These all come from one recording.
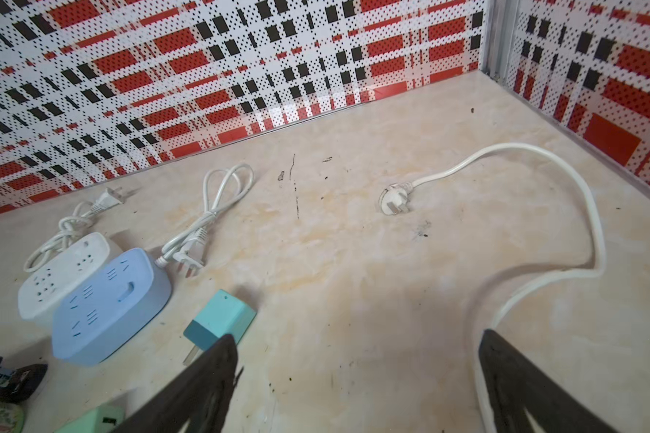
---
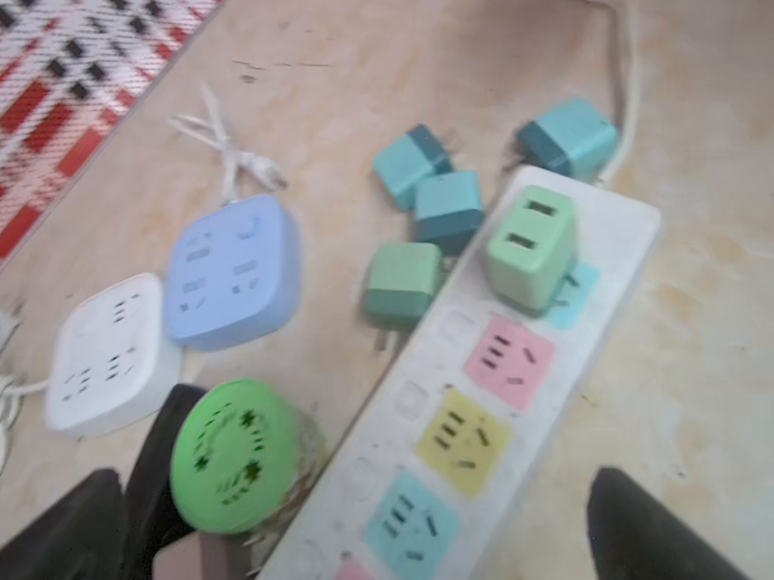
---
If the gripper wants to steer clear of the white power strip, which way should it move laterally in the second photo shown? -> left
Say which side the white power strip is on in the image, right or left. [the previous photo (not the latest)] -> left
